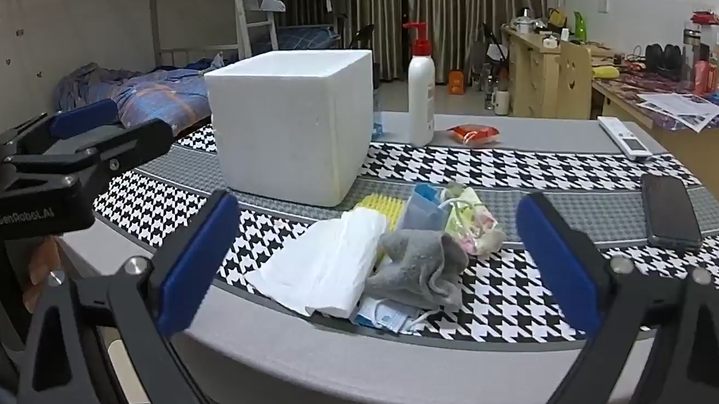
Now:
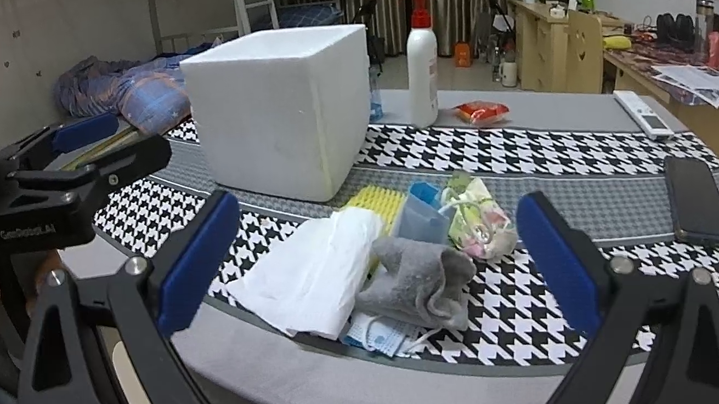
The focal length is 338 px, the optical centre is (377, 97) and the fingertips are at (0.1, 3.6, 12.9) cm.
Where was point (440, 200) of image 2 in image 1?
[439, 198]
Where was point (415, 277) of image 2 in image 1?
[420, 256]
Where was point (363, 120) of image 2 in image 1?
[367, 138]
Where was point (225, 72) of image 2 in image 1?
[247, 87]
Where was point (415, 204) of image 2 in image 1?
[418, 200]
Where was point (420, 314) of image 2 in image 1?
[423, 292]
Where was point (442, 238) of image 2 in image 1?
[441, 228]
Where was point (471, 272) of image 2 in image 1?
[464, 263]
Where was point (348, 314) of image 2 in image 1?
[358, 297]
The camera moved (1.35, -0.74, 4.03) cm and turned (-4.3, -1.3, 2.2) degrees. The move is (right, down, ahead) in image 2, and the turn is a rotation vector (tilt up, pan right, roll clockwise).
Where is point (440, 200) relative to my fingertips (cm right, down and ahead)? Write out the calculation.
Match in image 1: (439, 198)
Lens distortion: small
With the camera's turn undone = (439, 198) rotated by (4.3, 1.3, -2.2) degrees = (449, 169)
Shift in y = 169 - 200 = -31 px
Pixels from centre = 169 - 97 = 72 px
Depth = (focal length * move down - pixels from centre * move ahead) / shift = (338 * (-0.74) - 72 * 4.03) / (-31) = (-250.12 - 290.16) / (-31) = -540.28 / (-31) = 17.4 cm
Right of the camera: about 3.4 cm
Down from the camera: about 5.6 cm
Offset = (right, down, depth) - fingertips = (3.4, 5.6, 17.4) - (0.1, 3.6, 12.9) = (3.3, 2.0, 4.5) cm
Between the fingers? no
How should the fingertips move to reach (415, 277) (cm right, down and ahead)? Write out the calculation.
Match in image 1: (420, 256)
Lens distortion: large, but it has little effect on this depth
With the camera's turn undone = (420, 256) rotated by (4.3, 1.3, -2.2) degrees = (432, 225)
Shift in y = 225 - 277 = -52 px
Pixels from centre = 225 - 97 = 128 px
Depth = (focal length * move down - pixels from centre * move ahead) / shift = (338 * (-0.74) - 128 * 4.03) / (-52) = (-250.12 - 515.84) / (-52) = -765.96 / (-52) = 14.7 cm
Right of the camera: about 1.9 cm
Down from the camera: about 8.8 cm
Offset = (right, down, depth) - fingertips = (1.9, 8.8, 14.7) - (0.1, 3.6, 12.9) = (1.8, 5.2, 1.8) cm
Between the fingers? no
